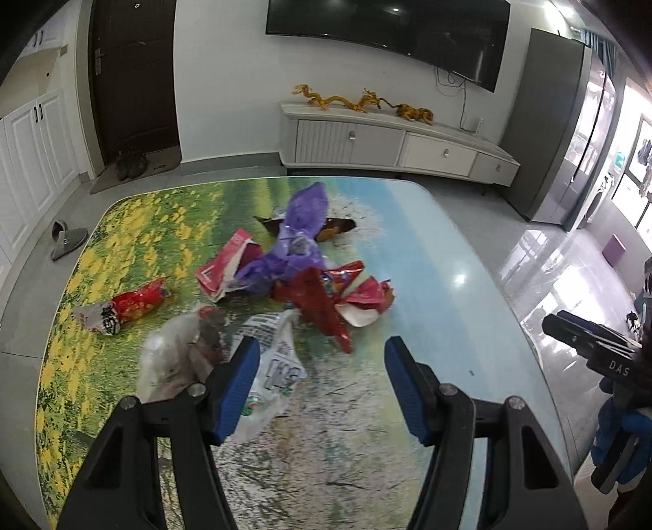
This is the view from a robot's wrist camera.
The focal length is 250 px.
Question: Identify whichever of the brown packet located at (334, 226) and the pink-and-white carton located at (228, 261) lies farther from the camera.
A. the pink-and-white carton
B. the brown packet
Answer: B. the brown packet

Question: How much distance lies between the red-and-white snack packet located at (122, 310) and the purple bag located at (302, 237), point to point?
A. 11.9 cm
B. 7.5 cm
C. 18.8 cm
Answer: C. 18.8 cm

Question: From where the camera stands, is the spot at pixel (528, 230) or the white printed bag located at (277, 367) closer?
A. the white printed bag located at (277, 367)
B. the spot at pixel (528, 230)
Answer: A. the white printed bag located at (277, 367)

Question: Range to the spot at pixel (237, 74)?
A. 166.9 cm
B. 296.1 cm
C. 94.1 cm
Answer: C. 94.1 cm

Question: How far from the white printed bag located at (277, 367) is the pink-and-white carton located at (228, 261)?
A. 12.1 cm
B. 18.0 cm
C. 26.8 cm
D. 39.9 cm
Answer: A. 12.1 cm

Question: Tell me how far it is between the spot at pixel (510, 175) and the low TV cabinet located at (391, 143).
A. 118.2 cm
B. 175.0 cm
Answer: A. 118.2 cm

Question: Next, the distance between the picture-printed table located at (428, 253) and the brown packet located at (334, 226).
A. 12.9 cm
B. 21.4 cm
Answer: A. 12.9 cm

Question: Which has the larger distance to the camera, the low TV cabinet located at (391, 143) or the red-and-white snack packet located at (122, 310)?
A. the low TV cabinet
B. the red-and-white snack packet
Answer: A. the low TV cabinet

